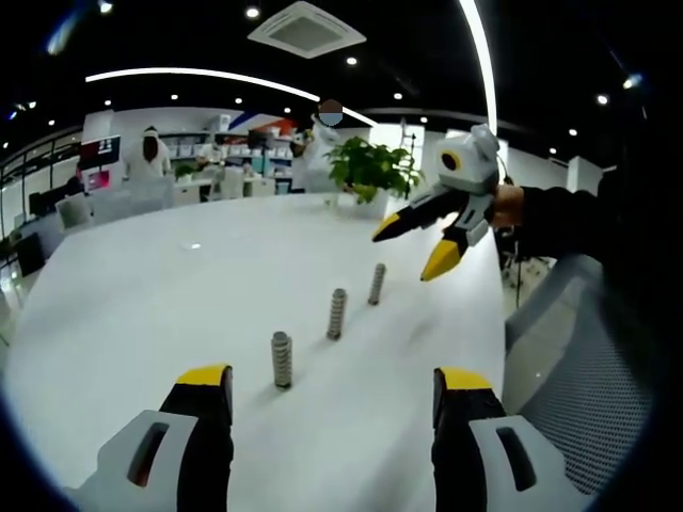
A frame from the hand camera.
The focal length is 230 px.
**What distance is point (x=215, y=125) from the camera at? Tell me briefly.**
The camera sees point (x=215, y=125) at a depth of 335.1 centimeters.

**depth of point (x=451, y=288)
Tell me briefly.**
Point (x=451, y=288) has a depth from the camera of 38.5 centimeters.

**what is distance between point (x=215, y=125) and point (x=412, y=302)
Use a full sentence.**
Measured point to point, point (x=215, y=125) and point (x=412, y=302) are 487.8 centimeters apart.

**What is the distance between the camera and point (x=525, y=310)? Tell me briefly.**
Point (x=525, y=310) appears at a camera distance of 26.5 centimeters.

**how far is it point (x=451, y=288) to point (x=490, y=269)
Use a full sentence.**
The vector from point (x=451, y=288) to point (x=490, y=269) has a length of 24.6 centimeters.

**Which is more close to camera, point (x=388, y=185) or point (x=490, y=269)? Use a full sentence.**
In the depth comparison of point (x=388, y=185) and point (x=490, y=269), the closer one is point (x=490, y=269).

**Tell me how far into the scene point (x=444, y=254) sits, measured from the camera. Tell me briefly.**
By my estimate, point (x=444, y=254) is 20.6 centimeters from the camera.

